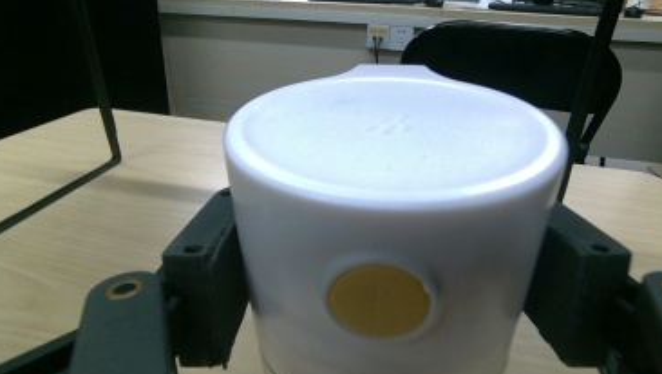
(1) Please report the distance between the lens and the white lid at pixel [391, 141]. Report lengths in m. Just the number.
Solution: 0.066
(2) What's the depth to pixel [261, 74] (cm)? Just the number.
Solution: 162.4
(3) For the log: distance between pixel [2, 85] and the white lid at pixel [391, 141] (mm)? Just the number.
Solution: 1434
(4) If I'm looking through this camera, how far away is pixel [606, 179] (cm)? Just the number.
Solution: 44.1
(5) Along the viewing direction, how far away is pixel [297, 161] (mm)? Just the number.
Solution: 62
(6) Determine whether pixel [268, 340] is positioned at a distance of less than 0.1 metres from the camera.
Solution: Yes
